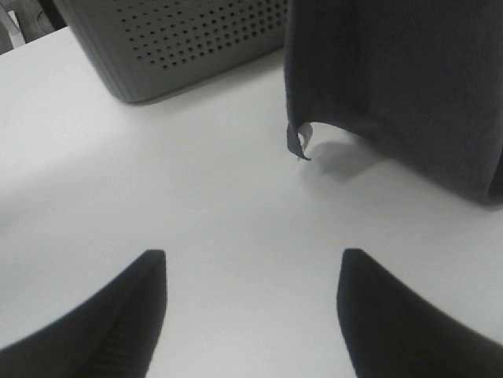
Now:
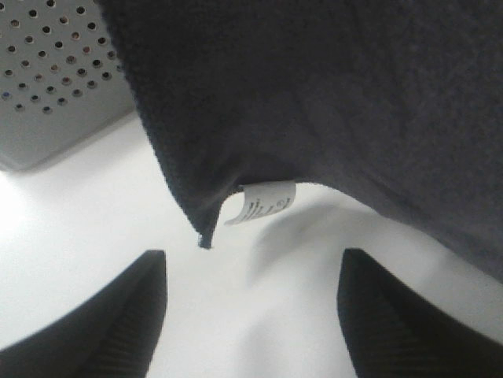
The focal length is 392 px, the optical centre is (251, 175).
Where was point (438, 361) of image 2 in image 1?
on the gripper
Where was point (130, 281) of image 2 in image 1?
on the gripper
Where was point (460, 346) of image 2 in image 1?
on the gripper
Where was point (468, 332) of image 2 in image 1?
on the gripper
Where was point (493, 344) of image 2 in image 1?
on the gripper
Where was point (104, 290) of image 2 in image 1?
on the gripper
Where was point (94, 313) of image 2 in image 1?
on the gripper
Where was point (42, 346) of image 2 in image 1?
on the gripper
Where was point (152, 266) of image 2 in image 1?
on the gripper
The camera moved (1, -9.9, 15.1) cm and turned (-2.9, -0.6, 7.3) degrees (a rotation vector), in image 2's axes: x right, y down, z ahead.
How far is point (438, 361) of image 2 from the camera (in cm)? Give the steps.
In image 1: it moves with the camera, so can't triangulate
Depth by eye ≈ 6.6 cm
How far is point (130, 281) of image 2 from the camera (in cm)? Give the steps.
In image 1: it moves with the camera, so can't triangulate
Depth by eye ≈ 9.4 cm
